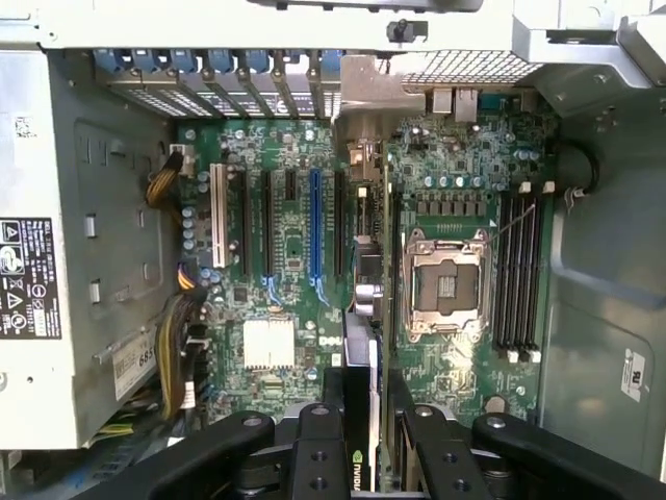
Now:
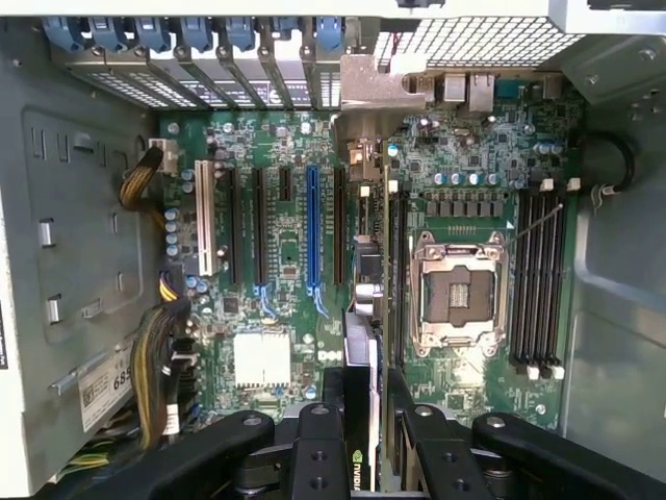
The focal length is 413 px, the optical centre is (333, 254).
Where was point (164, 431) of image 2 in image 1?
[182, 405]
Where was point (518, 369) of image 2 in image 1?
[500, 354]
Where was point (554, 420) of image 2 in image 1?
[533, 401]
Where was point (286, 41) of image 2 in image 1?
[295, 64]
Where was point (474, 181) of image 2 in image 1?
[460, 184]
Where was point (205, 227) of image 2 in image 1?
[219, 224]
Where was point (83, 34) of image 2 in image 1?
[124, 58]
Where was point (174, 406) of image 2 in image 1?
[191, 384]
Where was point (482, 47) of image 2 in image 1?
[464, 67]
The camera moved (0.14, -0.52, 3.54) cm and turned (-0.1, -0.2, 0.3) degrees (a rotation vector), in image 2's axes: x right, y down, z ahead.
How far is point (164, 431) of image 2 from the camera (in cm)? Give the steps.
Same point in image 1: (182, 405)
Lens distortion: small
With the camera's turn undone = (182, 405) rotated by (0.1, 0.2, -0.3) degrees = (185, 405)
Shift in y = 405 − 431 = -26 px
Pixels from centre = 405 − 254 = 151 px
Depth = (focal length × move down − pixels from centre × move ahead) ÷ shift = (413 × (-0.52) − 151 × 3.54) ÷ (-26) = (-214.76 − 534.54) ÷ (-26) = -749.3 ÷ (-26) = 28.8 cm
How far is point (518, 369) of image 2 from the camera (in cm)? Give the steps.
Same point in image 1: (500, 354)
Lens distortion: small
With the camera's turn undone = (500, 354) rotated by (0.1, 0.2, -0.3) degrees = (502, 352)
Shift in y = 352 − 369 = -17 px
Pixels from centre = 352 − 254 = 98 px
Depth = (focal length × move down − pixels from centre × move ahead) ÷ shift = (413 × (-0.52) − 98 × 3.54) ÷ (-17) = (-214.76 − 346.92) ÷ (-17) = -561.68 ÷ (-17) = 33.0 cm
